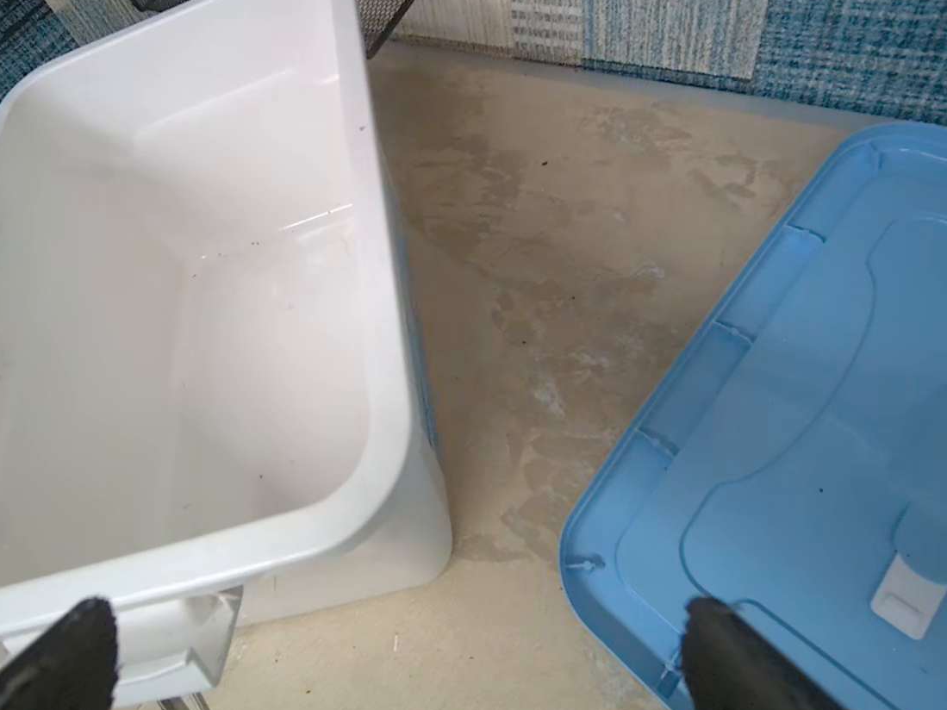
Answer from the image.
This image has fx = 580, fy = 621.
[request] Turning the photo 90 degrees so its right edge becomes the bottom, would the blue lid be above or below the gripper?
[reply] below
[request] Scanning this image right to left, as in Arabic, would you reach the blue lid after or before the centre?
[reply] before
